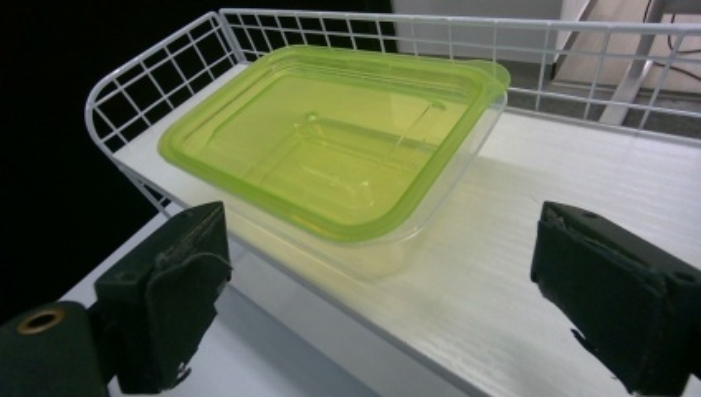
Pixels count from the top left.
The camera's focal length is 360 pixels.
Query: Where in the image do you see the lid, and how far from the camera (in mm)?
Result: [331, 131], 183mm
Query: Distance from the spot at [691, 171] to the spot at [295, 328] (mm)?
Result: 318
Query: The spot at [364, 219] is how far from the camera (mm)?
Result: 121
